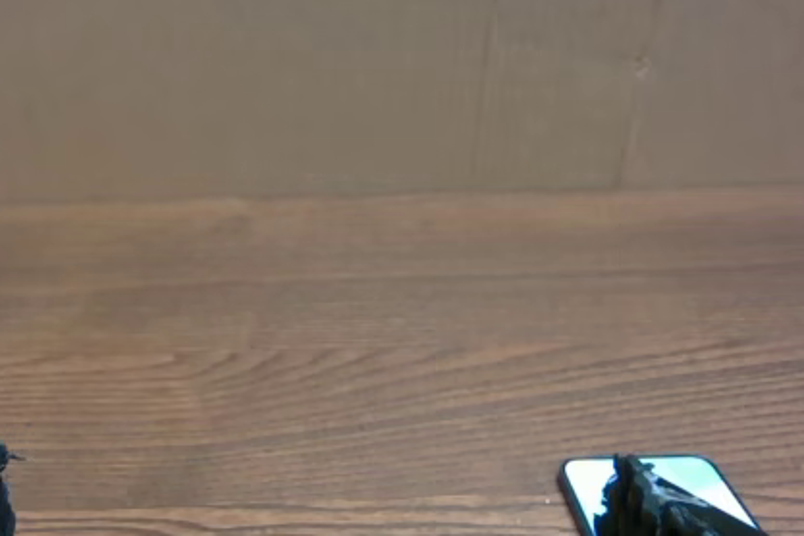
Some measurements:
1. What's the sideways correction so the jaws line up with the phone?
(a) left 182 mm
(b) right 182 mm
b
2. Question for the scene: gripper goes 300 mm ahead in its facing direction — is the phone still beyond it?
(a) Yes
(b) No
b
